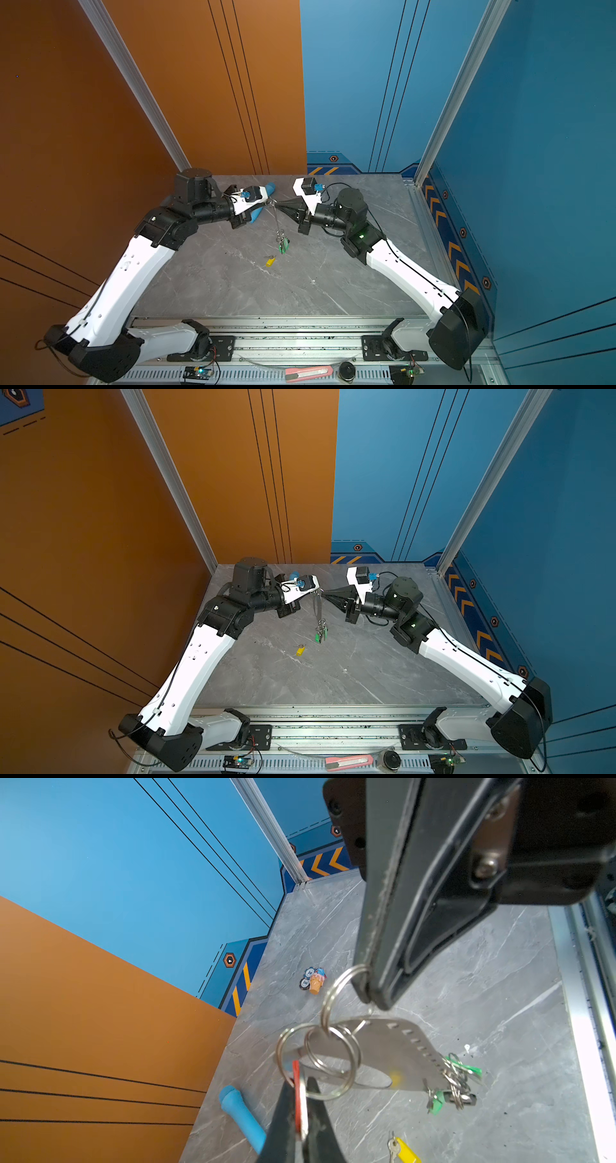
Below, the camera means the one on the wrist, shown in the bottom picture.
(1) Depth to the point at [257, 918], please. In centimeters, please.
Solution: Its depth is about 76.2 cm.
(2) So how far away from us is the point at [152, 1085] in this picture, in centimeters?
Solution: Somewhere near 49.5 cm.
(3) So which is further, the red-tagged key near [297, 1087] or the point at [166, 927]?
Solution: The point at [166, 927] lies farther out.
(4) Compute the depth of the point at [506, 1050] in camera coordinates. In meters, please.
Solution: Close to 0.339 m.
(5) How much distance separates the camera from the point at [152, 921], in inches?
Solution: Looks like 19.5 in.
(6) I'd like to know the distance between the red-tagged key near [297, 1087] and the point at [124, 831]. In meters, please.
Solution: I'd say 0.603 m.
